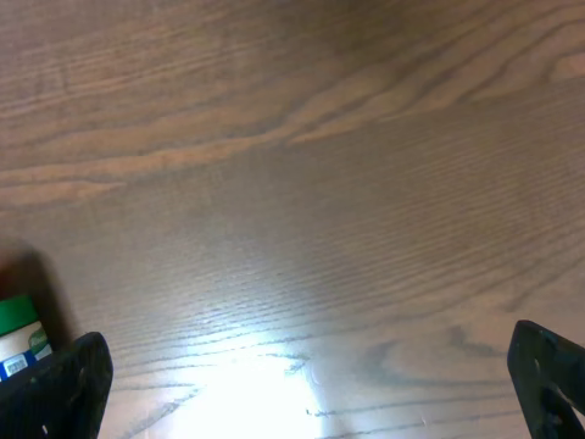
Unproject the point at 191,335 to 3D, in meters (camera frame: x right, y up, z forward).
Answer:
(-0.084, -0.098, 0.335)

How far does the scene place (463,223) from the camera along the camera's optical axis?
0.324 metres

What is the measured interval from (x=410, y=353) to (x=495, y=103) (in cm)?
21.9

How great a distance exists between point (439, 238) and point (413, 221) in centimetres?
2.6

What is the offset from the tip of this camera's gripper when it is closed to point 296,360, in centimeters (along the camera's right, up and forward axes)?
(0.2, -8.4, 23.8)

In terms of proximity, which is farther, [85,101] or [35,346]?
[85,101]

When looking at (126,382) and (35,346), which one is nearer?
(35,346)

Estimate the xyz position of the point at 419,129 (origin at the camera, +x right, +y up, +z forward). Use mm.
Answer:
(105, 74, 322)

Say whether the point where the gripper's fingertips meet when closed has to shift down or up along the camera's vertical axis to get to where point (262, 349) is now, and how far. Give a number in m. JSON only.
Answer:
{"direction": "down", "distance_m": 0.075}

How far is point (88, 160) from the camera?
330mm

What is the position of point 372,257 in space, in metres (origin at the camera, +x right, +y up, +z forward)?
(0.066, -0.032, 0.328)

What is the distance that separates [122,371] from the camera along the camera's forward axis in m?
0.338

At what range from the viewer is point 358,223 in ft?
1.072

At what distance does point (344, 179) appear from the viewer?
12.82 inches

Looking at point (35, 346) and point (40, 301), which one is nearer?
point (35, 346)

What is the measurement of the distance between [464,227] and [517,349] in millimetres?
250

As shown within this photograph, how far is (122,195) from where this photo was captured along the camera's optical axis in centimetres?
33.1

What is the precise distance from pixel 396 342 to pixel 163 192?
23.1cm

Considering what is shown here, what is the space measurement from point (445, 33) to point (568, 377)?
31.3cm

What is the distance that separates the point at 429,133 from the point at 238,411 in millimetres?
283

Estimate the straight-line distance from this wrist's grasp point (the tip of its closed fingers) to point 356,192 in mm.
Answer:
243

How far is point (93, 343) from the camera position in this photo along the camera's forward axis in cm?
9.0

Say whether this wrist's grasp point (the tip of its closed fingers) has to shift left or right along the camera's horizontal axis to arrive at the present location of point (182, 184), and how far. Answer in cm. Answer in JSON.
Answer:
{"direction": "left", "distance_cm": 9.3}

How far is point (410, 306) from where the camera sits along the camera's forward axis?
0.329 meters

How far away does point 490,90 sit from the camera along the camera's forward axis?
31.9cm
